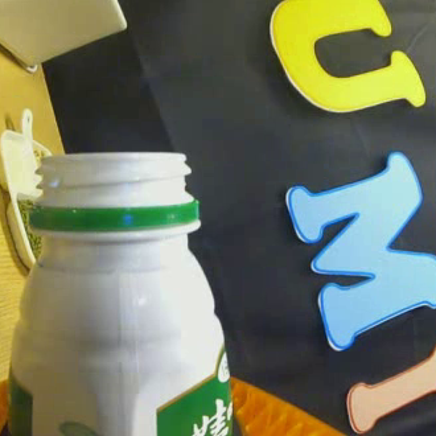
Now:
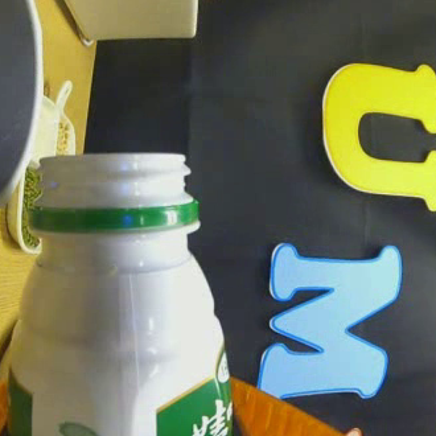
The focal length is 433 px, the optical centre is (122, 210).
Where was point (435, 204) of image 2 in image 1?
[418, 99]
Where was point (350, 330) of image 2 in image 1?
[392, 247]
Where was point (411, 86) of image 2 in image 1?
[347, 1]
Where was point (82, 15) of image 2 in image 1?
[15, 44]
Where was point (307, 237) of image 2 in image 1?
[311, 173]
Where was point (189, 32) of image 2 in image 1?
[120, 25]
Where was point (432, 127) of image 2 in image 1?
[383, 31]
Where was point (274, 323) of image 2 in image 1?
[315, 265]
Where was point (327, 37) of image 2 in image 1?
out of view
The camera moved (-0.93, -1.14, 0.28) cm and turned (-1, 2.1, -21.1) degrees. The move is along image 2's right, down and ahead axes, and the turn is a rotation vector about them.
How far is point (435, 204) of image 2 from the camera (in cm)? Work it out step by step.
In image 1: (418, 99)
Lens distortion: too large to triangulate
Depth by eye ≈ 63.0 cm
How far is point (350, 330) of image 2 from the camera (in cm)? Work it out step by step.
In image 1: (392, 247)
Lens distortion: too large to triangulate
Depth by eye ≈ 65.3 cm
